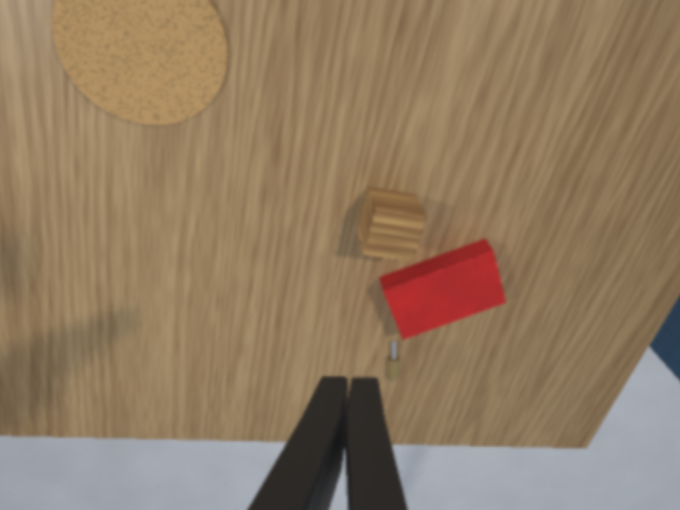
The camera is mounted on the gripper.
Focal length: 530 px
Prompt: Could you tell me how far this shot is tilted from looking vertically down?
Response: about 32 degrees

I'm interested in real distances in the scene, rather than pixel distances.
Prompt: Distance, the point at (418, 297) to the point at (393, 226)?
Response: about 76 mm

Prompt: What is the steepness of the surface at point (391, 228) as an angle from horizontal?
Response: about 0 degrees

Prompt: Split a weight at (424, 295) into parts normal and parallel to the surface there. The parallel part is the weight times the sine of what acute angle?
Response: about 0 degrees

